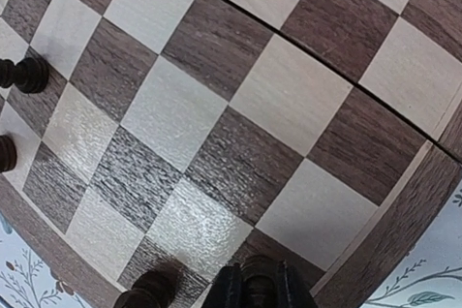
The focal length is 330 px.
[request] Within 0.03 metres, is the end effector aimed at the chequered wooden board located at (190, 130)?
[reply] no
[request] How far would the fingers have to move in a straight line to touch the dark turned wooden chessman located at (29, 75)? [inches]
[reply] 4.5 inches
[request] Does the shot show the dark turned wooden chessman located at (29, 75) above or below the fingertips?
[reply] above
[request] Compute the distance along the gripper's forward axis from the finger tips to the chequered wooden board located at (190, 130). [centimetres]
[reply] 3.5 centimetres
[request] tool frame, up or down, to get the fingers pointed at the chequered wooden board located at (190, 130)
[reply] up
